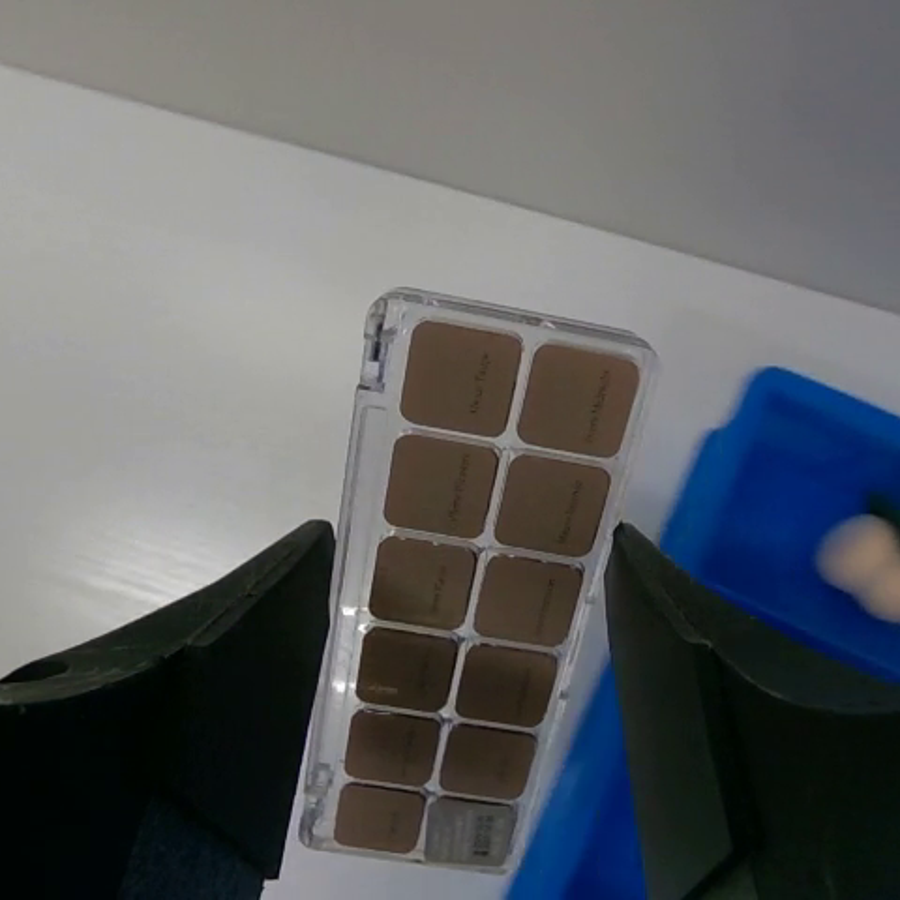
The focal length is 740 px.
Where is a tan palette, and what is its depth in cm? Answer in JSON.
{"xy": [499, 417], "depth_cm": 12.8}
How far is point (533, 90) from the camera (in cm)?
32.4
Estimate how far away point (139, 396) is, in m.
0.385
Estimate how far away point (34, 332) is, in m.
0.393
